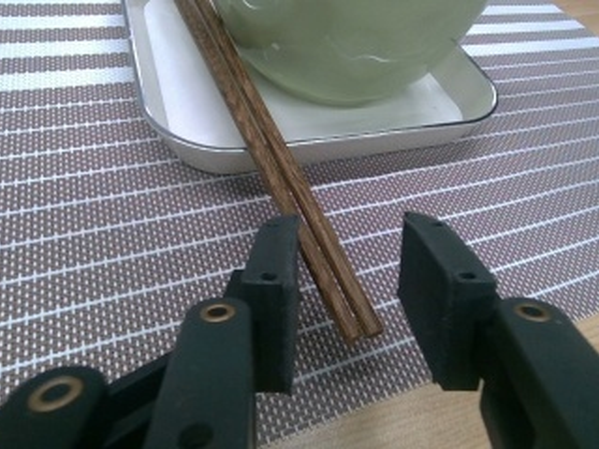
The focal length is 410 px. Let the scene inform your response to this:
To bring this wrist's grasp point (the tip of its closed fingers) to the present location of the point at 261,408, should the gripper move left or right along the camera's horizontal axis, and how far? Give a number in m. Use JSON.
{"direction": "left", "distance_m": 0.023}

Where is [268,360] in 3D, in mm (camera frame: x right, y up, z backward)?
(-6, -25, -74)

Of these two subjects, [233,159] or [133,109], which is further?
[133,109]

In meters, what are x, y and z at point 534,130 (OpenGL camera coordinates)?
(0.118, 0.047, -0.200)

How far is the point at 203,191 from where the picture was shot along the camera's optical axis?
0.483 ft

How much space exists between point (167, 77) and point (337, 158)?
8.3 cm

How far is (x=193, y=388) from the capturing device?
53mm

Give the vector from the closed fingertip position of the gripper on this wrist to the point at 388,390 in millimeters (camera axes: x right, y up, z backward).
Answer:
(13, -40, -1)

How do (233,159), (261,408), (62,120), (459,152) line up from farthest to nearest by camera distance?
(459,152) > (62,120) > (233,159) > (261,408)

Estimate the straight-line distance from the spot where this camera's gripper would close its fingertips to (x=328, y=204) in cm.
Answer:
4.0

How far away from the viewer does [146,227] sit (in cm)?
13.5

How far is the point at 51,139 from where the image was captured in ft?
0.496

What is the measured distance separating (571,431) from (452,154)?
149 millimetres

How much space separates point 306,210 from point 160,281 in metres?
0.054

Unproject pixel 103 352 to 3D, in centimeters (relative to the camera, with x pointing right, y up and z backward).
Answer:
(-5.3, -3.5, -11.0)

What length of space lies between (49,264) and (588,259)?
0.190 metres

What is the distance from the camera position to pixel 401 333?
0.411ft

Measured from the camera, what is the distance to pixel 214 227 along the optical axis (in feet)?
0.455

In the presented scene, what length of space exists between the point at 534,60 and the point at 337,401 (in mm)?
239

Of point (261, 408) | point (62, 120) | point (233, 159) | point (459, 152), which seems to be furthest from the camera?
point (459, 152)

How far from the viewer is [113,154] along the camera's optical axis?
0.495ft

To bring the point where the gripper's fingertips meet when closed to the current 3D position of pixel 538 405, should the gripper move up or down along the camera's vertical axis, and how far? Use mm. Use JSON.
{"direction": "down", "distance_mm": 17}

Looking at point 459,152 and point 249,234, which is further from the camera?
point 459,152

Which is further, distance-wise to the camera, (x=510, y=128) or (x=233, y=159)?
(x=510, y=128)

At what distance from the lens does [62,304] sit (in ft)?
0.381

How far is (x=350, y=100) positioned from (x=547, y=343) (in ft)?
0.435

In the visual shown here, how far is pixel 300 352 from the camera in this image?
11.8 centimetres
